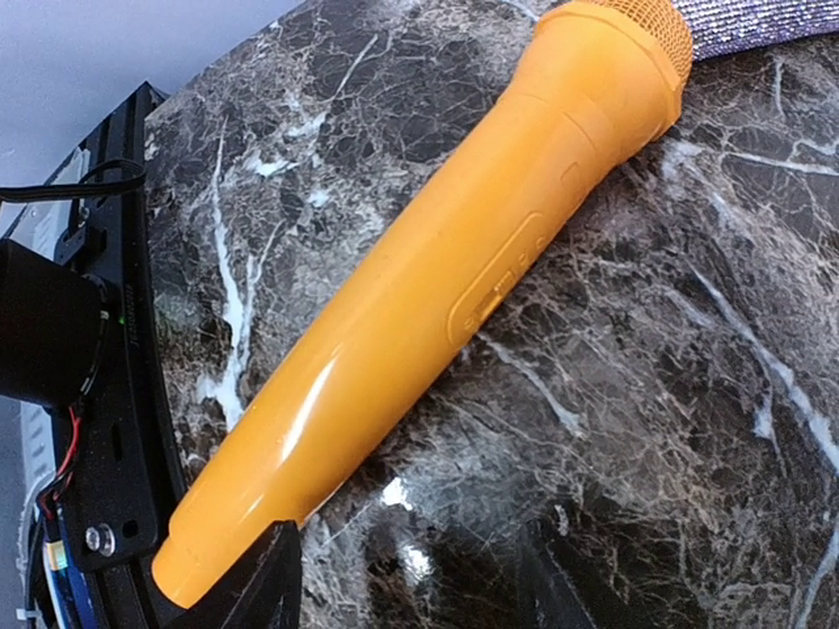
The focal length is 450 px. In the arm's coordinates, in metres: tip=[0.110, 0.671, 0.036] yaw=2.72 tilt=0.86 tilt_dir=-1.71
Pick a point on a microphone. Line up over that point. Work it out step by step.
Microphone: pixel (595, 88)
Going straight down, the gripper lands at: (432, 533)
Gap right in the picture ≈ 0.058 m
Gap up in the picture ≈ 0.106 m
Picture right, in the arm's axes = (cos(yaw), sin(yaw)) = (cos(2.72), sin(2.72)) = (-0.912, 0.409)
Picture up, in the arm's axes = (-sin(yaw), cos(yaw)) = (-0.409, -0.912)
Move = gap right * picture right + gap up * picture up = 0.058 * (-0.912, 0.409) + 0.106 * (-0.409, -0.912) = (-0.096, -0.073) m
New position = tip + move = (0.110, 0.671) + (-0.096, -0.073) = (0.014, 0.598) m
Length of the move = sqrt((-0.096)^2 + (-0.073)^2) = 0.121 m
Already lined up (within 0.02 m)? 0.121 >= 0.02, so no
